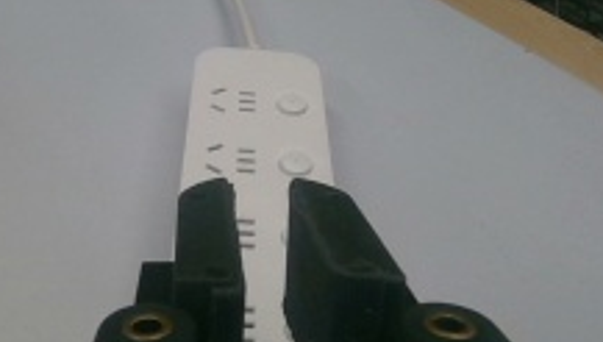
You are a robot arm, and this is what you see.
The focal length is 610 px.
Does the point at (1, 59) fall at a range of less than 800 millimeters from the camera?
Yes
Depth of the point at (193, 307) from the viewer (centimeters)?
7.0 centimeters
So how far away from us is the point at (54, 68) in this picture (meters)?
0.343 meters
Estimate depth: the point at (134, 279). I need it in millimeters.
251 millimeters
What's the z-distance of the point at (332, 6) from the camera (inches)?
17.5 inches
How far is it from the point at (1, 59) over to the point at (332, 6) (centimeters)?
23.0 centimeters
